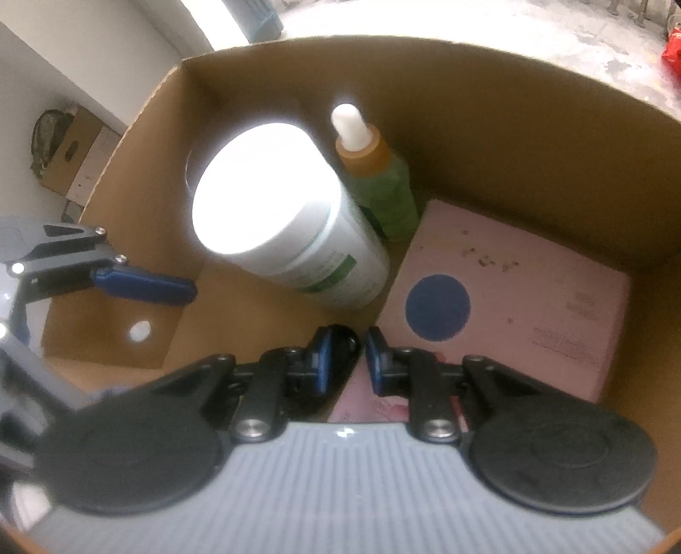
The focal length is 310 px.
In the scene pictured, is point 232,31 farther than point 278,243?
Yes

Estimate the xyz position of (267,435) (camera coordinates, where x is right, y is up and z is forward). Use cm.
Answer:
(-1.6, -3.6, 5.5)

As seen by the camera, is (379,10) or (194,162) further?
(379,10)

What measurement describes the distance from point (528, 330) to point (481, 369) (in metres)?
0.092

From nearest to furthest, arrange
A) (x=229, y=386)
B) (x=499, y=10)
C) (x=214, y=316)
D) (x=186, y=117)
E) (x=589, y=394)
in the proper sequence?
(x=229, y=386)
(x=589, y=394)
(x=186, y=117)
(x=214, y=316)
(x=499, y=10)

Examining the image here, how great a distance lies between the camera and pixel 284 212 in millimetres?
95

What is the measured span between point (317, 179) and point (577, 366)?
16.9 centimetres

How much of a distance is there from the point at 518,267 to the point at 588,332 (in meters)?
0.060

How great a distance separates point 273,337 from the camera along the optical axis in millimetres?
207

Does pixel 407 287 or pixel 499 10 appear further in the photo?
pixel 499 10

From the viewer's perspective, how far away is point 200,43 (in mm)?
671

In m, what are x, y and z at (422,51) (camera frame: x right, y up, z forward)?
(0.030, 0.080, 0.099)

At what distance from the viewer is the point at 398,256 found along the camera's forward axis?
189 mm

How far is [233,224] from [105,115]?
104.4 cm

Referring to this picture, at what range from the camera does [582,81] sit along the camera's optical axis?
2.81 inches

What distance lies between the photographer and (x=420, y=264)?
182 millimetres

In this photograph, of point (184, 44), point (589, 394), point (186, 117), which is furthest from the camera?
point (184, 44)

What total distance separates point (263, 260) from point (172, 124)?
14.0cm

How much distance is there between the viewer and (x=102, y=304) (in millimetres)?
158

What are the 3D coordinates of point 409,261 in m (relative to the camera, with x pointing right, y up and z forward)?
(0.038, -0.001, 0.184)

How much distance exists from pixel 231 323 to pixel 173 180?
112mm

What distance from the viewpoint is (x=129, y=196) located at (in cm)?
16.0

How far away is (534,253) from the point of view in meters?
0.161
